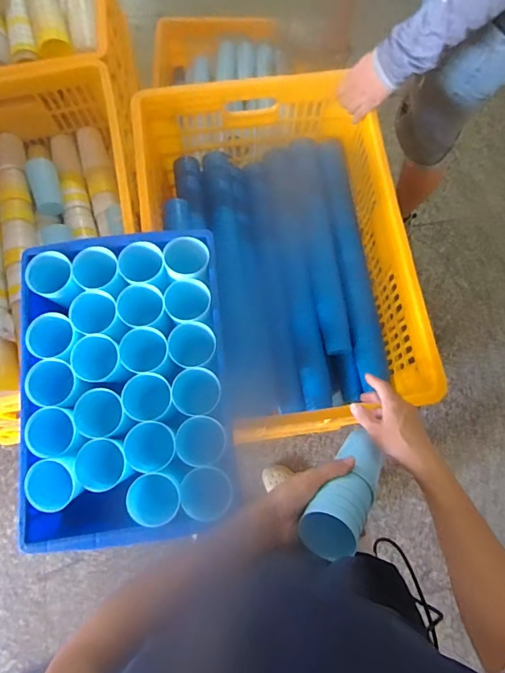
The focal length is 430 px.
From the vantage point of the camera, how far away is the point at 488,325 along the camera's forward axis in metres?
1.443

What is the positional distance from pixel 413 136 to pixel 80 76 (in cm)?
77.2

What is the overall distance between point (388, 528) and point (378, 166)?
1042 millimetres

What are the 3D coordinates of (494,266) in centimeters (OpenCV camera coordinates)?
(84.5, -24.6, 149.9)

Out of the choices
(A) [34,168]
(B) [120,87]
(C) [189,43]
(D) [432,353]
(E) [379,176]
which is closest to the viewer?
(D) [432,353]

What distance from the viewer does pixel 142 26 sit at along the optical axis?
1785 millimetres

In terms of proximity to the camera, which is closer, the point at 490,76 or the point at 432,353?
the point at 432,353

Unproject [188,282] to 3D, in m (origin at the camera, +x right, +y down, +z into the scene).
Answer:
(-0.088, -0.075, 0.591)

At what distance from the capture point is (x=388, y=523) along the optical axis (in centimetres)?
129.6

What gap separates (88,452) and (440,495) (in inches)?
16.19

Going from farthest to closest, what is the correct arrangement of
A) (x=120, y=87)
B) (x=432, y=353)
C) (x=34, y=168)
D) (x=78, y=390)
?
(x=120, y=87)
(x=34, y=168)
(x=432, y=353)
(x=78, y=390)

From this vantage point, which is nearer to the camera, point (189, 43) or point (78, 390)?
point (78, 390)

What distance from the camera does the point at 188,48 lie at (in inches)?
53.55

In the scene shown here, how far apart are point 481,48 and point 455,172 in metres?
0.880

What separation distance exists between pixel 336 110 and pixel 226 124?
0.740 feet

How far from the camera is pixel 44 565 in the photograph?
4.087 feet

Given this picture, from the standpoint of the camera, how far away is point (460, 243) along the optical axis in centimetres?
151.8

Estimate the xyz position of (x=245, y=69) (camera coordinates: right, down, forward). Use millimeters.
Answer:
(-22, -823, 1321)

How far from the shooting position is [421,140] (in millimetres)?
1056

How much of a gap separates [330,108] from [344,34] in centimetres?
41.2

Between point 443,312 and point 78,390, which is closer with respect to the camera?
point 78,390

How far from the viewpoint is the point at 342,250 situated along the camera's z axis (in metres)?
0.896

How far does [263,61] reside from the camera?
4.356ft
